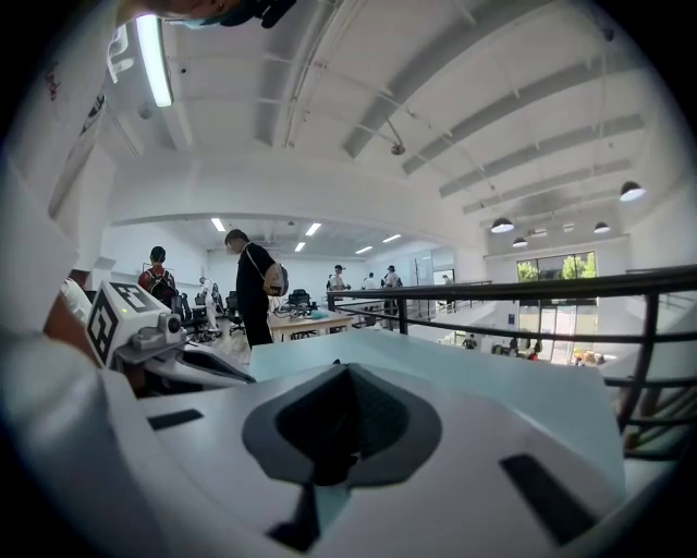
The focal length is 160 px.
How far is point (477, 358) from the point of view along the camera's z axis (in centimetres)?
53.3

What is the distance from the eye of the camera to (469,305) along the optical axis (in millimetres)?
5143

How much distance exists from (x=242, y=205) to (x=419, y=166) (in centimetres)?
365.0

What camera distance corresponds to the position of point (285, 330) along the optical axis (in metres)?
1.360

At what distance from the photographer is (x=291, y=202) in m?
2.343

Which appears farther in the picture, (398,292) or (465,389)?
(398,292)

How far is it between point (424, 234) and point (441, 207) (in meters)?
1.523

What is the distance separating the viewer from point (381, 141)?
252.5cm

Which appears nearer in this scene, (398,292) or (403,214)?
(398,292)

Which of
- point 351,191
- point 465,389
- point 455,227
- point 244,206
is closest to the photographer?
point 465,389

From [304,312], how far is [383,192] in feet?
9.760

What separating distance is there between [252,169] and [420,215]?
12.284 ft

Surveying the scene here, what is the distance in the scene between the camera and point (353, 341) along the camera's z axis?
0.882 metres

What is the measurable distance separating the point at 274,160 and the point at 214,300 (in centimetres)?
419.0

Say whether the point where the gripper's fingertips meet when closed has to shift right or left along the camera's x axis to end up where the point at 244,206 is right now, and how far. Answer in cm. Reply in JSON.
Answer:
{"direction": "left", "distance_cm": 149.8}

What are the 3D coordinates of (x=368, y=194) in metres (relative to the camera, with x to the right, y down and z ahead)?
(0.379, -1.741, 3.069)

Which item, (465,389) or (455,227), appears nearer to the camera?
(465,389)

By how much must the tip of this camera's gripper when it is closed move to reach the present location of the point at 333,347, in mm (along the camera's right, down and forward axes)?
(-75, 284, 699)

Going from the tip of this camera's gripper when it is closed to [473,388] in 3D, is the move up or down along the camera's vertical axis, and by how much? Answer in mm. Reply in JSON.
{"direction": "down", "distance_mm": 261}

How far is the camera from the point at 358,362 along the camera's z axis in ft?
2.051

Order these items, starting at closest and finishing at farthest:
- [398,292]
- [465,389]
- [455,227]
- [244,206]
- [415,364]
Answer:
[465,389] → [415,364] → [398,292] → [244,206] → [455,227]

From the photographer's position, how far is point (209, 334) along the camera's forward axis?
3.242 m

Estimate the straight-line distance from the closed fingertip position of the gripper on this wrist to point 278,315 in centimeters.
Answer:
199.7

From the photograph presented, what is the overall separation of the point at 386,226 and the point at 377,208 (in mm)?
394

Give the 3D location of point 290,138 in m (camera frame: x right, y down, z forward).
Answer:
(-0.941, -2.252, 2.042)

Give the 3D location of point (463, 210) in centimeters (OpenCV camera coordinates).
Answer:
(402.3, -249.3, 489.7)

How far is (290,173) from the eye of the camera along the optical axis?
7.721 feet
